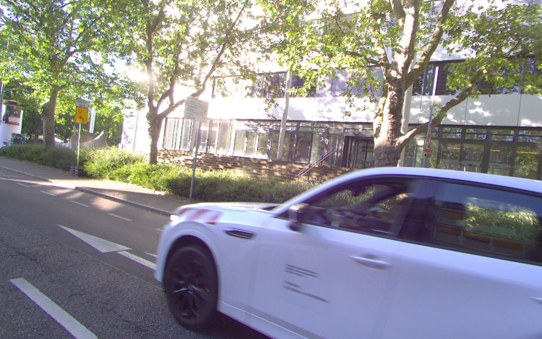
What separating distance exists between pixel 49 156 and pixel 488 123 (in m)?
24.2

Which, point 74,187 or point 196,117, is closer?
point 196,117

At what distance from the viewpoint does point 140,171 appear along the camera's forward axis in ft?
44.6

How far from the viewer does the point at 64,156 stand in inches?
672

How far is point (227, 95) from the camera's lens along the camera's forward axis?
16.3 m

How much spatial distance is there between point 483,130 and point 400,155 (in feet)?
55.6

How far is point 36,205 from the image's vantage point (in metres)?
8.19

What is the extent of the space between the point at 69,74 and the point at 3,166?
23.7 ft

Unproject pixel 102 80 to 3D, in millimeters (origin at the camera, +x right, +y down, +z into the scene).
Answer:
(-11088, -5673, 21775)

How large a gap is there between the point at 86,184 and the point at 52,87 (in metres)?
9.94

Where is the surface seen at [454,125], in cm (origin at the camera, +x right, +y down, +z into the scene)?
(1089, -249, 1850)

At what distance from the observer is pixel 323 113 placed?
23.2 m

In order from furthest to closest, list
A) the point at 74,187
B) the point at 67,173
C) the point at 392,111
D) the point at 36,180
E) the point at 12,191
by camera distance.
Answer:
the point at 67,173 → the point at 36,180 → the point at 74,187 → the point at 12,191 → the point at 392,111

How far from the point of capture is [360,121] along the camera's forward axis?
70.7ft

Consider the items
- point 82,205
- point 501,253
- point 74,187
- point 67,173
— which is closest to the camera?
point 501,253

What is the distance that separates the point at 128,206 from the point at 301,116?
54.1 feet

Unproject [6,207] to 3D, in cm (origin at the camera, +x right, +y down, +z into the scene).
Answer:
(-591, 81, 746)

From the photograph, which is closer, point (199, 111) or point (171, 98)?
point (199, 111)

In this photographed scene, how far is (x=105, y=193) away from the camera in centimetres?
1168

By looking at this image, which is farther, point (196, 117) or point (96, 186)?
point (96, 186)

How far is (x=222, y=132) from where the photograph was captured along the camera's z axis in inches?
1352

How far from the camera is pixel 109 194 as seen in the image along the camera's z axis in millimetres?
11459

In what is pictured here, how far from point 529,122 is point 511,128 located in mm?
852
